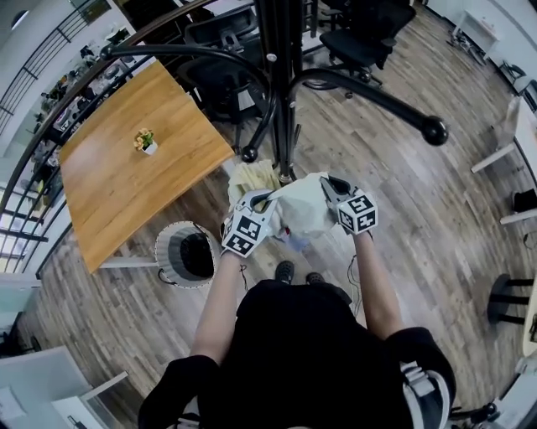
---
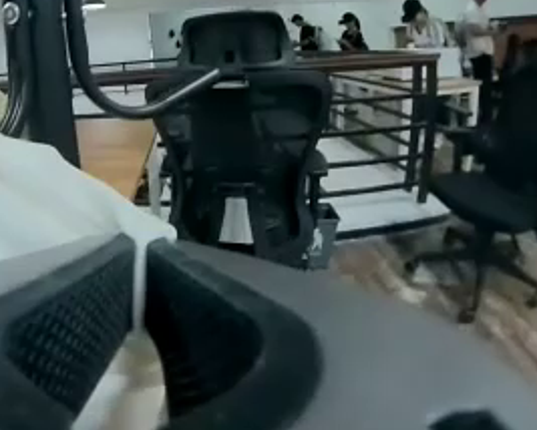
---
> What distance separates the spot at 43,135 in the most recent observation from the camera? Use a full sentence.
The spot at 43,135 in the most recent observation is at a depth of 13.7 cm.
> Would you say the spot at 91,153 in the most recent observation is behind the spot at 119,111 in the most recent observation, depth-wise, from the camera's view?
yes
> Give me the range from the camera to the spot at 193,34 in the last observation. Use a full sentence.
The range from the camera to the spot at 193,34 in the last observation is 73.0 cm.
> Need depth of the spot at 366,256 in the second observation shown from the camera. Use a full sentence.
The depth of the spot at 366,256 in the second observation shown is 178.8 cm.
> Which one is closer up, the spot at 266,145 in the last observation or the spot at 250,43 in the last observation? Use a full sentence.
The spot at 266,145 in the last observation and the spot at 250,43 in the last observation differ in depth, and the closer of them is the spot at 250,43 in the last observation.
